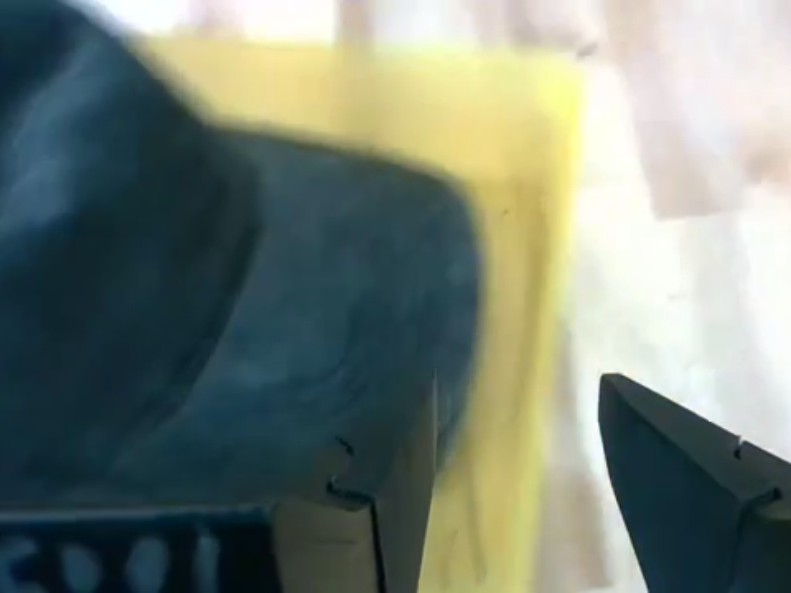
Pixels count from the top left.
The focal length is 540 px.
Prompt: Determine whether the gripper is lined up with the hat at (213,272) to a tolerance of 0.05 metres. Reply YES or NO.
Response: NO.

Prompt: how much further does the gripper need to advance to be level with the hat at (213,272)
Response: About 9.7 centimetres.

